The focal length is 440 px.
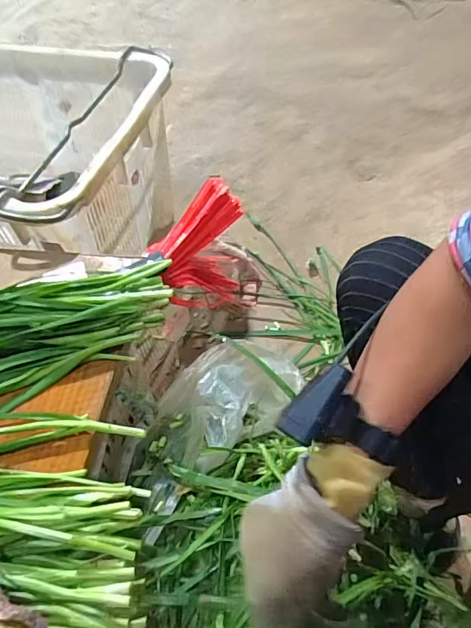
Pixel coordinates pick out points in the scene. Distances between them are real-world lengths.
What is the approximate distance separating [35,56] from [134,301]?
72.8 cm

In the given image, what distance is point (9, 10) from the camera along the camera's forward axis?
2.245m

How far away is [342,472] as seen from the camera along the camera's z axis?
0.330 metres

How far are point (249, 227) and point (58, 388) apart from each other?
70.0 centimetres

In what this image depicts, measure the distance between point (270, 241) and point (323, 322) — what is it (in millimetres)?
264

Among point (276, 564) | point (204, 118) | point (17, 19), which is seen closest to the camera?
point (276, 564)

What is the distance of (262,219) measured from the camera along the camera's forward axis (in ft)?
3.615

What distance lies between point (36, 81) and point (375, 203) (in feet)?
2.689

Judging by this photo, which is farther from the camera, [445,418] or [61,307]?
[61,307]

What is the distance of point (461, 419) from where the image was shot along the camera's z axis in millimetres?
400

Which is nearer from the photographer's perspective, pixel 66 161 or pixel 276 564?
pixel 276 564

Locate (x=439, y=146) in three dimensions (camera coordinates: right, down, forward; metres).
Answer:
(0.537, -0.436, 1.233)

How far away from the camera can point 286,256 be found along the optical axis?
1019 millimetres

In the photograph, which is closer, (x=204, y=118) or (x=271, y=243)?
(x=271, y=243)

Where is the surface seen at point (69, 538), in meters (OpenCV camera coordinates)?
(-0.139, 0.189, 0.352)

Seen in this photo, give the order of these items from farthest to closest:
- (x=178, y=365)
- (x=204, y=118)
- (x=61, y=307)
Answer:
1. (x=204, y=118)
2. (x=178, y=365)
3. (x=61, y=307)

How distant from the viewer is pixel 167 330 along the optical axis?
2.930 ft

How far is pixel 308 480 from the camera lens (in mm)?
336

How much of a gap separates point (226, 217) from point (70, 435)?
0.398m

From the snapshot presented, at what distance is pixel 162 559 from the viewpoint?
0.413 meters

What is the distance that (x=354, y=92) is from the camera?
4.641 ft

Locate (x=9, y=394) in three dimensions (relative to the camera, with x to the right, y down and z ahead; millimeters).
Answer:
(-249, 90, 473)

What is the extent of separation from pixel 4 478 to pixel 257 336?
1.838 feet
